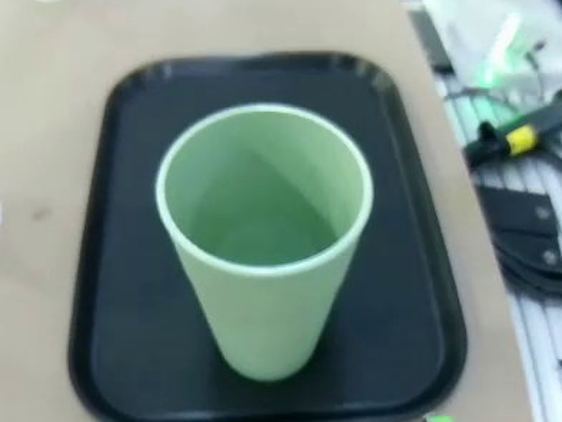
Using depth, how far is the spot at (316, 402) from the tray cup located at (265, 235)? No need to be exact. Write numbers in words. Eleven centimetres
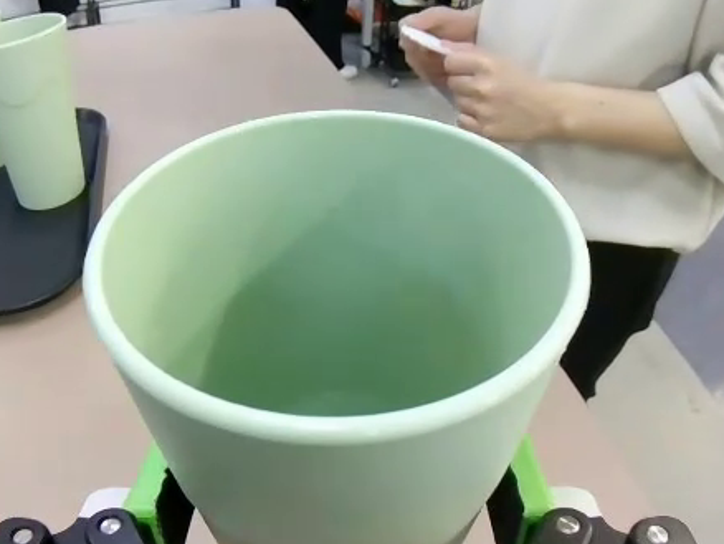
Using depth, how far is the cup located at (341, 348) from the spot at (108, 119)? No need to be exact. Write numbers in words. Fifty-eight centimetres
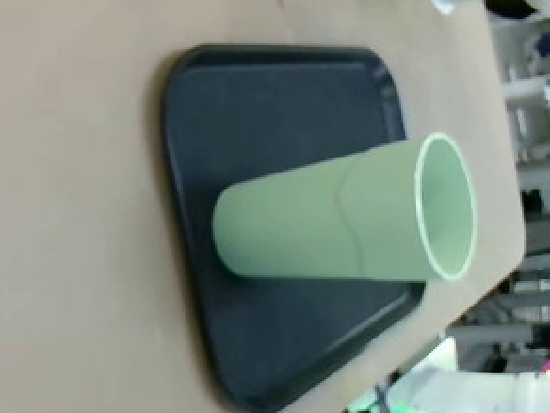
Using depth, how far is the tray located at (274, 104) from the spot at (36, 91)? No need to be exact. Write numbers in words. Twenty-two centimetres
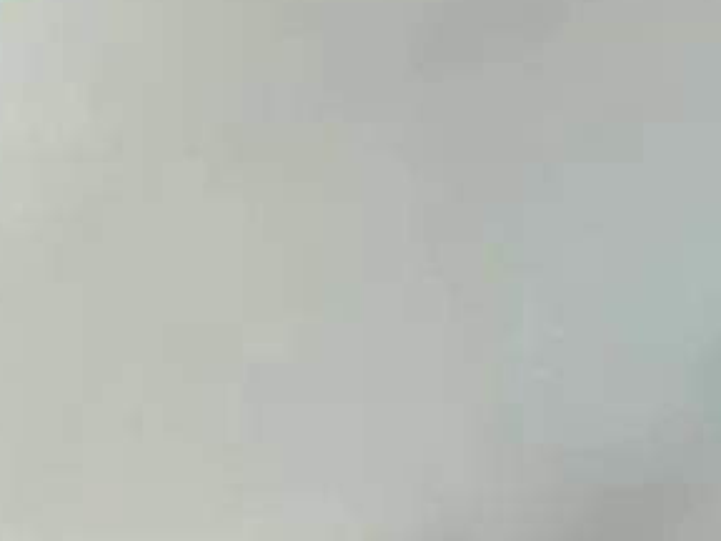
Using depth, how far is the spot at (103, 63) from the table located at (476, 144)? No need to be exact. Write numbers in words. Fourteen centimetres
